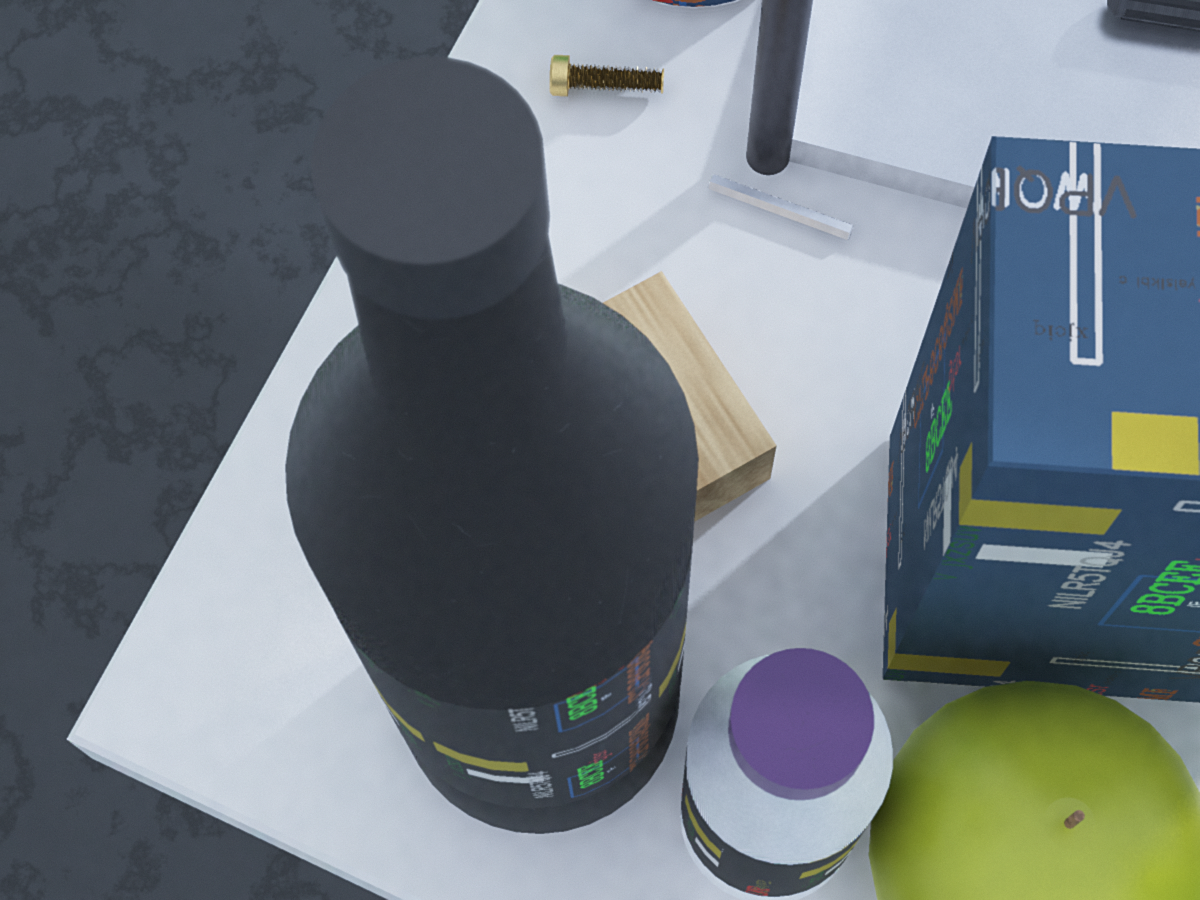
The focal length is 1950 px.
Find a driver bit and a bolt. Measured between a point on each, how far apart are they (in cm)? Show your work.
Driver bit: pixel (780, 206), depth ~ 57.8 cm
Bolt: pixel (600, 77), depth ~ 59.0 cm
Difference across the image ~ 6.7 cm
Depth difference = 59.0 - 57.8 = 1.2 cm
Distance = sqrt(difference across the image**2 + depth difference**2) = sqrt(6.7**2 + 1.2**2) = 6.8 cm
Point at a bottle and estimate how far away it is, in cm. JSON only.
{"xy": [490, 463], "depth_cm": 30.8}
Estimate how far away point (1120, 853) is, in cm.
44.2
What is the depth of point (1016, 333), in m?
0.379
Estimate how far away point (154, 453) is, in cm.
127.4
